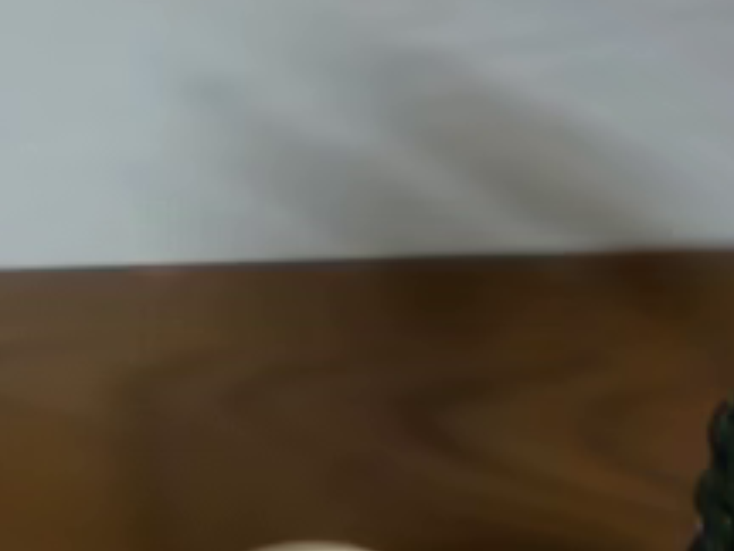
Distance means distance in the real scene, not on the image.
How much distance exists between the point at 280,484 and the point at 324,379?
6.6 cm

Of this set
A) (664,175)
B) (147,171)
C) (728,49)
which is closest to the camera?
(728,49)

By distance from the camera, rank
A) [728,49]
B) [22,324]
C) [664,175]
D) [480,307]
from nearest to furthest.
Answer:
[728,49]
[664,175]
[480,307]
[22,324]

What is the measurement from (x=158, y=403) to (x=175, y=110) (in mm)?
183

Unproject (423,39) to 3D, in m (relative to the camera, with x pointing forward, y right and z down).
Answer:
(0.518, 0.024, -0.109)

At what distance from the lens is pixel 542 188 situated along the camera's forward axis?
57.8 cm

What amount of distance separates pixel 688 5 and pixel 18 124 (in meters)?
0.418

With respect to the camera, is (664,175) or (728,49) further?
(664,175)

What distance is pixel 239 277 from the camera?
0.726m

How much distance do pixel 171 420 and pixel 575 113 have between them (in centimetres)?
29.7

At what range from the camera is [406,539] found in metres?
0.542

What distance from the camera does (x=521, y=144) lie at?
0.556 m

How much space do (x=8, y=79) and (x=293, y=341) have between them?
0.780 feet

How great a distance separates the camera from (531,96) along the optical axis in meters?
0.528

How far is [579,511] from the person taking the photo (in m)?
0.515

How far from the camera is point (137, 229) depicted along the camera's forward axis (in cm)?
74.1

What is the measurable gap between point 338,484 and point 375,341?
0.292 ft

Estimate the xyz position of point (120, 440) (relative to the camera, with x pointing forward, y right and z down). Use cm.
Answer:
(67.3, -15.1, 10.1)

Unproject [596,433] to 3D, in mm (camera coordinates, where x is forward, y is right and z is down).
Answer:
(537, 97, 69)

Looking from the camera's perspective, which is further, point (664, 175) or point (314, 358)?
point (314, 358)

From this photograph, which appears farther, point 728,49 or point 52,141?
point 52,141

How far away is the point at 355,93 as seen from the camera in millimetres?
564

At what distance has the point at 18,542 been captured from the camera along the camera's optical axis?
0.652m
